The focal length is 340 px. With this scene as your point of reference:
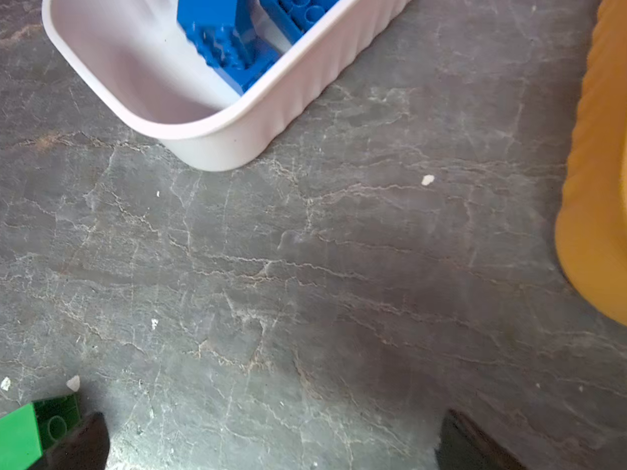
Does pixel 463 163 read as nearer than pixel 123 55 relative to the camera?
Yes

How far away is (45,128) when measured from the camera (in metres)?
0.235

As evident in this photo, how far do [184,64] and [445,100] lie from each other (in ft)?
0.591

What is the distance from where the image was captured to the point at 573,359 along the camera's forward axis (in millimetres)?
184

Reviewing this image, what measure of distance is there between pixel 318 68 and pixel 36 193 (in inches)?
8.39

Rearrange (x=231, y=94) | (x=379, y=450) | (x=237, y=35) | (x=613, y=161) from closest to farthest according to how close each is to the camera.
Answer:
(x=613, y=161), (x=379, y=450), (x=237, y=35), (x=231, y=94)

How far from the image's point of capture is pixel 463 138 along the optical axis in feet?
0.714

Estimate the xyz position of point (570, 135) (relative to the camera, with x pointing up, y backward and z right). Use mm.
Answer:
(53, -215, 143)

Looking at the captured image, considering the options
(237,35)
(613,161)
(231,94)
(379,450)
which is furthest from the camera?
(231,94)

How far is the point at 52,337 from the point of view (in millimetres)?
193

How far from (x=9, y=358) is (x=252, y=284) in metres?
0.164

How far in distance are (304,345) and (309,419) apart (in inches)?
1.39

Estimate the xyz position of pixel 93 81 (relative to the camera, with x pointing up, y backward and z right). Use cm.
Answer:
(7.5, -16.3, -11.5)

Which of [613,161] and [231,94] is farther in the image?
[231,94]

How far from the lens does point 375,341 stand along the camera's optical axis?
188 mm

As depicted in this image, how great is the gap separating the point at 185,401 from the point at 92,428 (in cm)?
11.0

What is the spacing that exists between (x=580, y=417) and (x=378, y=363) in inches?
3.65

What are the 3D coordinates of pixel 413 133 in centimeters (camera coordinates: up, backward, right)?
(5.8, -22.0, 5.9)

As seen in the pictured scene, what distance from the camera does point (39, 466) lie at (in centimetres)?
6.5

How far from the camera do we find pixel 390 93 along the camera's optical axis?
0.228 meters

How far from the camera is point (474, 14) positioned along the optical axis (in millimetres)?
241

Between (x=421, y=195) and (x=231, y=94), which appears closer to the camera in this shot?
(x=421, y=195)

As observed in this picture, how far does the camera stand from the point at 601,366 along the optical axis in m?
0.183
